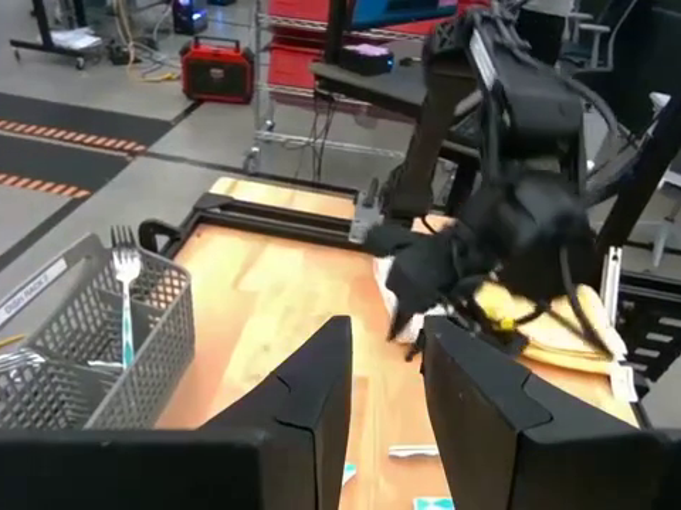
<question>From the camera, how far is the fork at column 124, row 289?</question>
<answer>0.517 m from the camera.</answer>
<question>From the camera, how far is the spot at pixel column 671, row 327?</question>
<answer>0.851 m from the camera.</answer>
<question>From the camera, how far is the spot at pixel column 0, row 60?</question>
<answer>3.651 m from the camera.</answer>
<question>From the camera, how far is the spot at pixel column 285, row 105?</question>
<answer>3.057 m from the camera.</answer>
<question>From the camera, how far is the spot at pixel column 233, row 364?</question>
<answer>0.617 m from the camera.</answer>
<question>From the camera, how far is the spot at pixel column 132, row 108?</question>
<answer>3.278 m from the camera.</answer>
